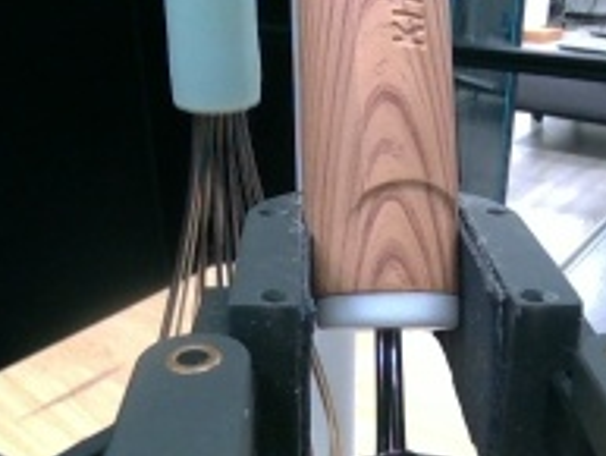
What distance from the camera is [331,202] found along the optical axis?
96 millimetres

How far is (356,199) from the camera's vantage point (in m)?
0.09

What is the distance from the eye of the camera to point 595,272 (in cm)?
211.4

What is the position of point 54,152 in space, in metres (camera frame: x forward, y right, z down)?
(1.289, -0.457, -0.139)

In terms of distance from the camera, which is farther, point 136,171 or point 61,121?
point 136,171

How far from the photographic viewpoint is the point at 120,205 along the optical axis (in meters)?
1.43

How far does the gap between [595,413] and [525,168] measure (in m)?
3.15

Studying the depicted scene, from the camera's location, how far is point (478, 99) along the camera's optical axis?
1907 mm

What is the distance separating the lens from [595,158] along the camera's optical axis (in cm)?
312.8

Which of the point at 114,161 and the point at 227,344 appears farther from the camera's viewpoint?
the point at 114,161

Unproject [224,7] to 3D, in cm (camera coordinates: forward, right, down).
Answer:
(15.7, -1.8, -5.0)

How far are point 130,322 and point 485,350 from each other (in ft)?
1.96

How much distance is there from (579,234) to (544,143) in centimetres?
114.0

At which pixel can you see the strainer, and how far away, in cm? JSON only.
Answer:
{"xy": [378, 92], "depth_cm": 9.5}

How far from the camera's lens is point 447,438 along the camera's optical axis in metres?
0.48

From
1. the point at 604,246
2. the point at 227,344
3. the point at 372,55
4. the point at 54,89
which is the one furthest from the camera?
the point at 604,246

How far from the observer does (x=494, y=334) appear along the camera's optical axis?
78 millimetres

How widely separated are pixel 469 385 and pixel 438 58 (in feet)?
0.15
